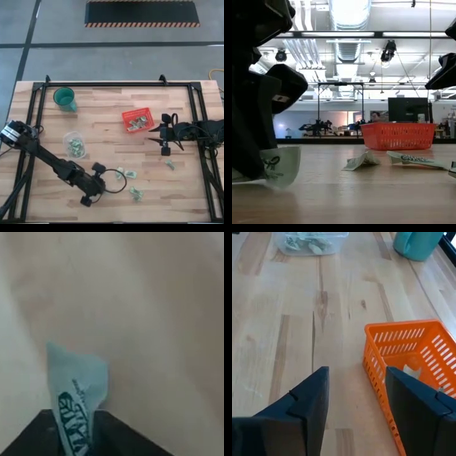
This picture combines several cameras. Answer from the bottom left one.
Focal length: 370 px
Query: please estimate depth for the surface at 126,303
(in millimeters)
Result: 134 millimeters.
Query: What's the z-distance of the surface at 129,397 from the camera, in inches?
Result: 4.8 inches.
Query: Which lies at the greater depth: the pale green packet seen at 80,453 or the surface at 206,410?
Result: The surface at 206,410.
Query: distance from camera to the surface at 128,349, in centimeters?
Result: 12.7 centimeters.
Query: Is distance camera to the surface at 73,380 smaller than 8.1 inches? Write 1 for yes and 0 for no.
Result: 1
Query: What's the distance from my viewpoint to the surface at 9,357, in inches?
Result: 4.8 inches.
